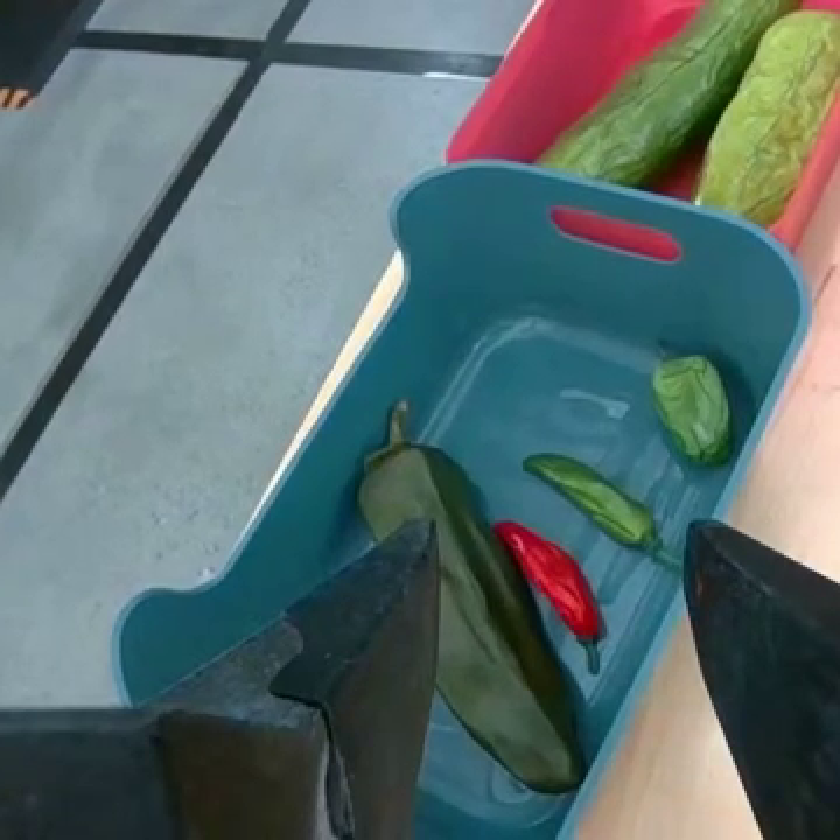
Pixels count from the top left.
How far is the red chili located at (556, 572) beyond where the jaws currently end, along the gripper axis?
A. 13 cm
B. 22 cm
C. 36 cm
A

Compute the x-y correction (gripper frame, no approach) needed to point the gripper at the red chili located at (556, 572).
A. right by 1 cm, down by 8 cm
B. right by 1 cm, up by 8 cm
A

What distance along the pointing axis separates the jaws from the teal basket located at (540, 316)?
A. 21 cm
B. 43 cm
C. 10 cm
A

